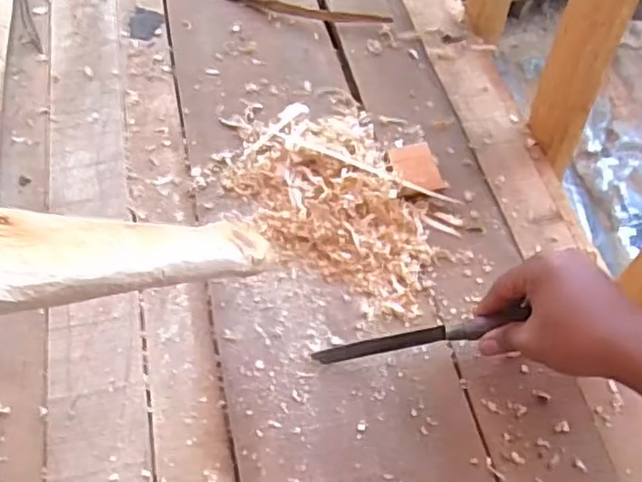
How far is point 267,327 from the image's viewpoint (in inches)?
22.65

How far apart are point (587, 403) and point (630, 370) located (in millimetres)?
160

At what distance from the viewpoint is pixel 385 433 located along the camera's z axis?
52.9 centimetres

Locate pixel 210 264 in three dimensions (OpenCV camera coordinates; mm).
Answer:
(-62, 13, 361)

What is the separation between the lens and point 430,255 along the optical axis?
2.036 ft

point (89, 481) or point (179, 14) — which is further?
point (179, 14)

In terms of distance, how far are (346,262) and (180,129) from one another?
252mm

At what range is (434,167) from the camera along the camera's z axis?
0.665 m

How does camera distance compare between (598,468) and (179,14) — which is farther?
(179,14)

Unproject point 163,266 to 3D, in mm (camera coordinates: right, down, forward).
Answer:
(-74, 12, 298)

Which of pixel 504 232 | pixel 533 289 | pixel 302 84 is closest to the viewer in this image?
pixel 533 289

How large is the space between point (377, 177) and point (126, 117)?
301 millimetres

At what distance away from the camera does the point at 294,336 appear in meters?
0.572

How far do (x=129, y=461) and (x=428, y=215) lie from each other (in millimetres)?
358

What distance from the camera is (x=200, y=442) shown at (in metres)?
0.519

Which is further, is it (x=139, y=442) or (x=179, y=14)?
(x=179, y=14)

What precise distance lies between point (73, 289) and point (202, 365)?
0.351 m

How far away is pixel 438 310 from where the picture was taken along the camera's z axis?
0.594m

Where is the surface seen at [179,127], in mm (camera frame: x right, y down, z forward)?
(-157, -125, 713)

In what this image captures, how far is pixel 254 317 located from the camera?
1.901ft

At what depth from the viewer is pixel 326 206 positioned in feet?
2.044

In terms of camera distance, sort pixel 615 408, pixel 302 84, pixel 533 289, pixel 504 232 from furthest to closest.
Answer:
pixel 302 84
pixel 504 232
pixel 615 408
pixel 533 289

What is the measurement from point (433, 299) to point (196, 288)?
21.8cm
